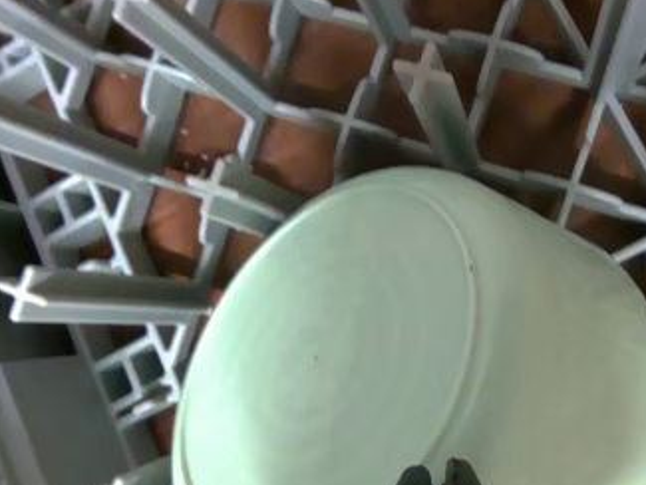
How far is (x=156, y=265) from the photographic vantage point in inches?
9.92

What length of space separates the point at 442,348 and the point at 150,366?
152mm

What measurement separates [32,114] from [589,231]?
16.8 centimetres

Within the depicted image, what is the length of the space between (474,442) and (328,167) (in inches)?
5.66

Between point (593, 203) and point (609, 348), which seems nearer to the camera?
point (609, 348)

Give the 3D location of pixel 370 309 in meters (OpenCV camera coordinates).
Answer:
(0.010, 0.013, 0.128)

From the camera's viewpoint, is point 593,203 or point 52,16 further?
point 52,16

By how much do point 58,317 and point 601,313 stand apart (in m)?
0.129

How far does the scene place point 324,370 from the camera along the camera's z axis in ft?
0.423

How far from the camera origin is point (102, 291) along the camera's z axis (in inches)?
7.14

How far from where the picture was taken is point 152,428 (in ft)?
0.786

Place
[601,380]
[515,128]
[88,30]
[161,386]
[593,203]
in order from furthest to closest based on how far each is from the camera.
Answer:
[88,30]
[161,386]
[515,128]
[593,203]
[601,380]

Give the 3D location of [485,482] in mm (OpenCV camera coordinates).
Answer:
(27, 39, 101)

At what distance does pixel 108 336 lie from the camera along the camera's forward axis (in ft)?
0.806

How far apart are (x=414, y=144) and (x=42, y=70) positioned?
5.67 inches

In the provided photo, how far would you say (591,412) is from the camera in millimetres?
110

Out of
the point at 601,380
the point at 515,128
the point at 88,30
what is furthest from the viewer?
the point at 88,30

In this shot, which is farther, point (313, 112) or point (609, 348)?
point (313, 112)

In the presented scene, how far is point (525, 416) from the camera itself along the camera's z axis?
0.106 m

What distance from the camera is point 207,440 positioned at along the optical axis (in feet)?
0.467

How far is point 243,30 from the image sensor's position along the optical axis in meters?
0.246

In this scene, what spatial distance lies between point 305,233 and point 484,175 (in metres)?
0.076

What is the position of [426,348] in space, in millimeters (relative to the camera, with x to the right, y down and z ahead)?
(19, 19, 114)
